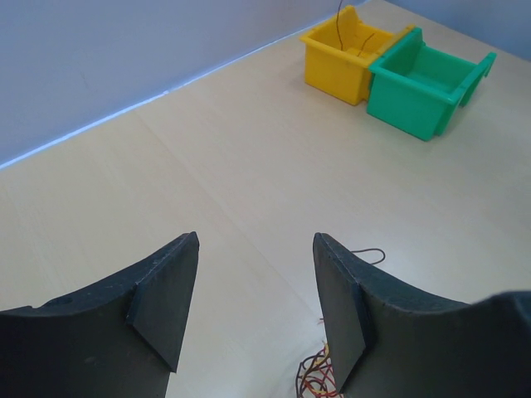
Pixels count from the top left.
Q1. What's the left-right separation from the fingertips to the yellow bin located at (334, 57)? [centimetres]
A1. Right: 10.3 cm.

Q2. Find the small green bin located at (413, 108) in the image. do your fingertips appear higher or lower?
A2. Lower.

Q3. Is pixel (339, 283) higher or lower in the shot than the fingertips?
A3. Lower.

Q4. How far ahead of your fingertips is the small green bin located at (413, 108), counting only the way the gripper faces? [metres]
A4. 0.291 m.

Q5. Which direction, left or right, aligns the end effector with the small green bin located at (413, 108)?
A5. Right.

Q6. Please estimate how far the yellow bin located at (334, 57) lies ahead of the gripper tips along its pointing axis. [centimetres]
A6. 37.3 cm.

